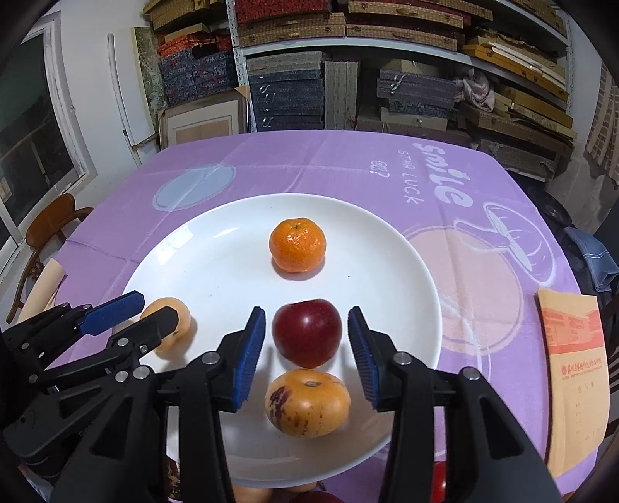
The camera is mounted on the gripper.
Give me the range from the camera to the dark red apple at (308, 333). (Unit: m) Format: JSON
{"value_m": 0.12}

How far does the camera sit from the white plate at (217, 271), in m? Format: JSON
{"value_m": 0.22}

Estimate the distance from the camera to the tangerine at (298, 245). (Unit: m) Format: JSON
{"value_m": 0.19}

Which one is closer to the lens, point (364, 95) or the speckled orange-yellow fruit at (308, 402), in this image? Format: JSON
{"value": "speckled orange-yellow fruit at (308, 402)"}

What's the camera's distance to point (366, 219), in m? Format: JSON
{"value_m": 0.22}

